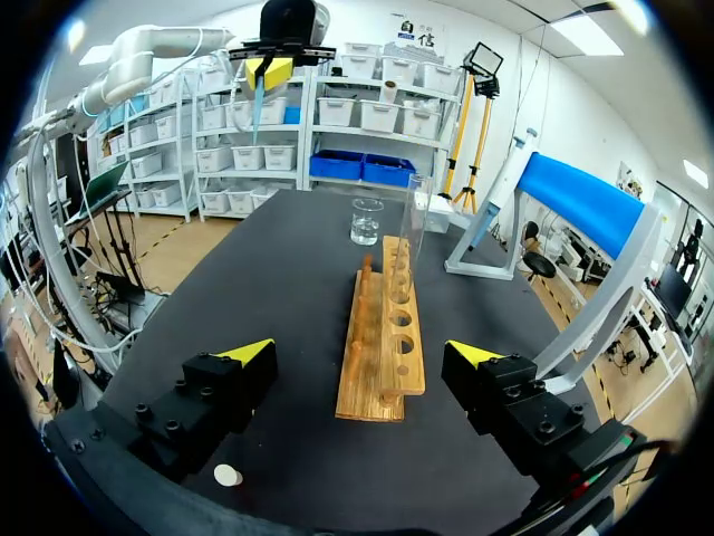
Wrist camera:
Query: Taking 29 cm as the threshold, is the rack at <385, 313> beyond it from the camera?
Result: no
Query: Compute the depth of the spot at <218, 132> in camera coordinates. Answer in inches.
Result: about 63.5 in
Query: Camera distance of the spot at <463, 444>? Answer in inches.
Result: about 6.8 in
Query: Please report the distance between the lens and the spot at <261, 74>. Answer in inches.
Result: about 6.0 in
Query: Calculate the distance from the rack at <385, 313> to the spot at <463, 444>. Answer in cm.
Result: about 17.2 cm
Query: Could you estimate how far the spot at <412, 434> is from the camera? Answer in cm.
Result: about 18.7 cm
